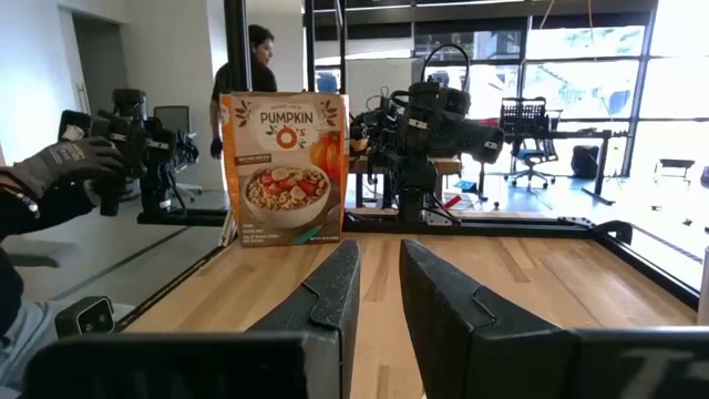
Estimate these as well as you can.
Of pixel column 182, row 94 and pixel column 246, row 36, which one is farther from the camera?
pixel column 182, row 94

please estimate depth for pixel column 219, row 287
roughly 546 mm

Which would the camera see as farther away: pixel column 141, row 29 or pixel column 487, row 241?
pixel column 141, row 29

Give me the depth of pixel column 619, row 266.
roughly 598 mm

